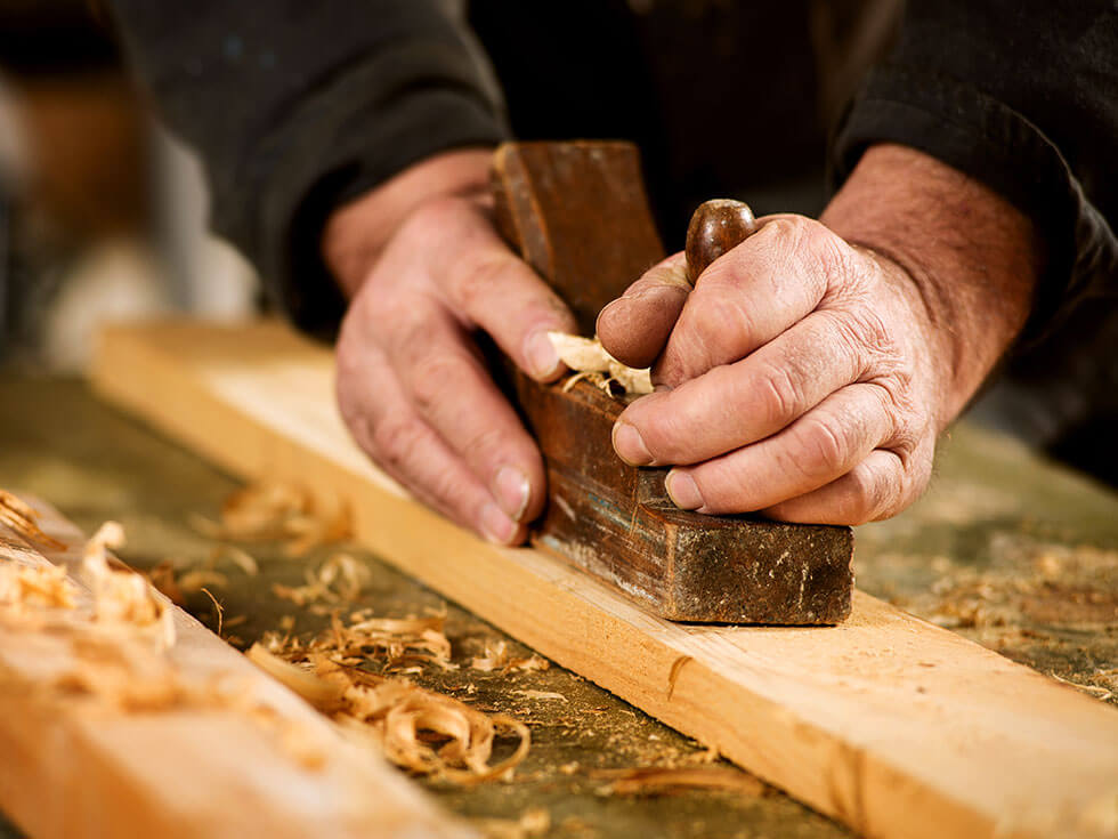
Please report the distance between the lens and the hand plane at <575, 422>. It's about 626 mm away.
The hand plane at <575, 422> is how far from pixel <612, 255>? Close to 80 mm.
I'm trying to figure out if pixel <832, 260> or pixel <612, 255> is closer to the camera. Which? Closer: pixel <832, 260>
